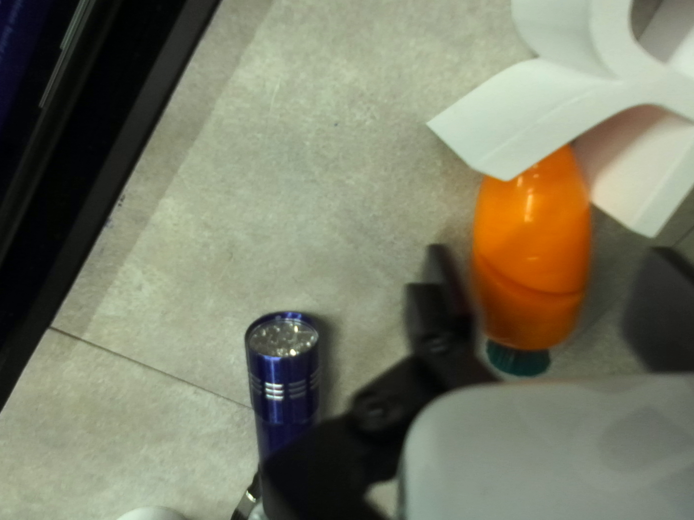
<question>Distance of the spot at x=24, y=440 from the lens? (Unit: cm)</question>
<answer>About 19.3 centimeters from the camera.</answer>
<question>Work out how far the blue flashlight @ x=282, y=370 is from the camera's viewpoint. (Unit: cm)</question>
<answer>16.1 centimeters or so.</answer>
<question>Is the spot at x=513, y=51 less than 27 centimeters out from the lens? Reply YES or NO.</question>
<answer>YES</answer>
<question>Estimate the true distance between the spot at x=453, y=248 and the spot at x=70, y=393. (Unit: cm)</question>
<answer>My estimate is 14.7 centimeters.</answer>
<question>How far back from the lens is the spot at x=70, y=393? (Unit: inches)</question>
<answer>7.3 inches.</answer>
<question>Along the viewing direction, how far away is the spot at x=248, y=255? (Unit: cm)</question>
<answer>That's 16.8 centimeters.</answer>
